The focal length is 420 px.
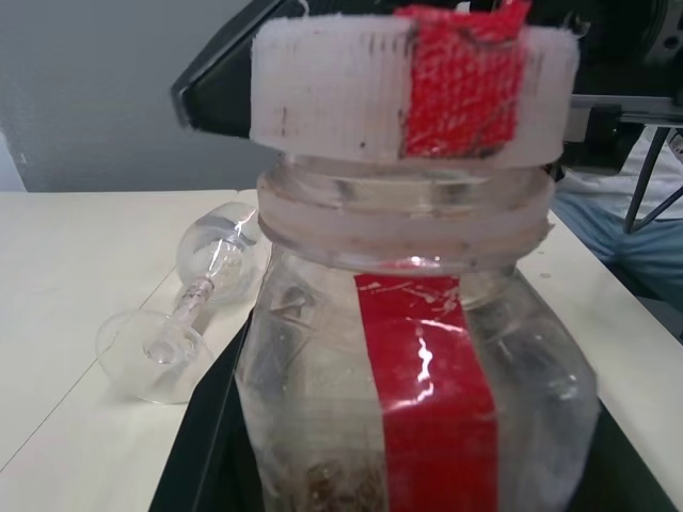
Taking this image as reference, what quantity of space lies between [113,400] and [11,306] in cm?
19.0

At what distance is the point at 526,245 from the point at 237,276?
307 mm

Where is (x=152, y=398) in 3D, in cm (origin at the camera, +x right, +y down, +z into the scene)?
(-12.5, 9.3, 27.1)

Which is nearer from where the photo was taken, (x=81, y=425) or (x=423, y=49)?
(x=423, y=49)

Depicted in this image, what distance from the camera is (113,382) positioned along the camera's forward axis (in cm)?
28.7

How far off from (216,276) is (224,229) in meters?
0.041

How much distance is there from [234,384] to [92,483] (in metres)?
0.224

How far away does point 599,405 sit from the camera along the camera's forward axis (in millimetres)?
70

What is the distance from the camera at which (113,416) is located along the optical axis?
0.264m

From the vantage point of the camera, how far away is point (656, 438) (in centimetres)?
24.3

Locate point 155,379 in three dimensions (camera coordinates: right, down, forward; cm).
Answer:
(-12.3, 8.1, 27.2)

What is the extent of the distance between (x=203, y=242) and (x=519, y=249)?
12.42 inches

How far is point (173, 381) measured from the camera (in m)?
0.270

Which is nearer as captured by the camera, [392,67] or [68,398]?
[392,67]

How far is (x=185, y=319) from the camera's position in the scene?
0.284m

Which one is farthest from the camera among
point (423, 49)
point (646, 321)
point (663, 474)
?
point (646, 321)

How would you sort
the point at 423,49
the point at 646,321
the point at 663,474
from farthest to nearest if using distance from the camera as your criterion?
the point at 646,321
the point at 663,474
the point at 423,49

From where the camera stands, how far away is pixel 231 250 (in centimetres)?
34.7

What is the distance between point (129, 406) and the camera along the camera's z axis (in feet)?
0.888

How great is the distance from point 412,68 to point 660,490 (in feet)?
0.226

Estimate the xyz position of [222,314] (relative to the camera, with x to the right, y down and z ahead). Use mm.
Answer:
(-98, 47, 338)

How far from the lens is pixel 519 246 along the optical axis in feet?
0.221

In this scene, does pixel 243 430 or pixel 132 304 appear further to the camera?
pixel 132 304
